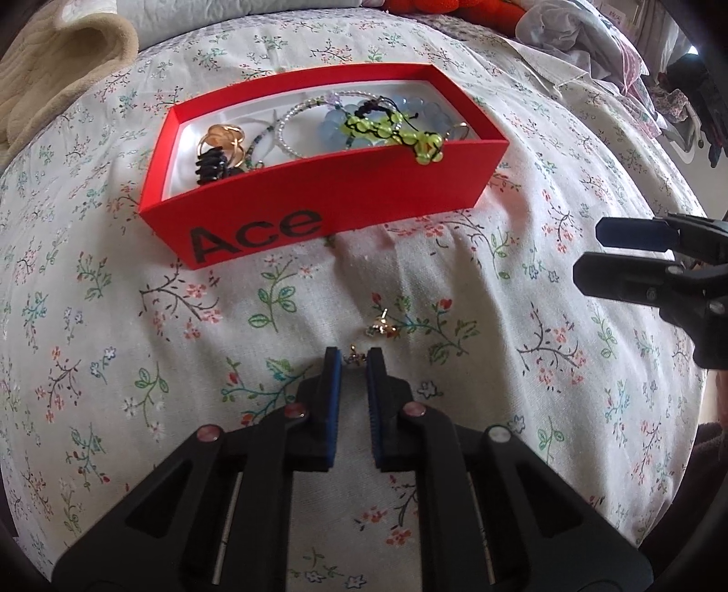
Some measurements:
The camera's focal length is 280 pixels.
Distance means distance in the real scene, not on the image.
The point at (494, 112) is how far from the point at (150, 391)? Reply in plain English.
Straight-line distance, the point at (150, 391) to the point at (494, 112): 349 mm.
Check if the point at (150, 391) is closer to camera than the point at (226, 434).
No
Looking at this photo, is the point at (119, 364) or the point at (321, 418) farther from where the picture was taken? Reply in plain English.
Of the point at (119, 364) and the point at (321, 418), the more remote from the camera is the point at (119, 364).
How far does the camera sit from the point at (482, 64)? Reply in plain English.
Measured from the camera, the point at (482, 64) is 308 mm away.
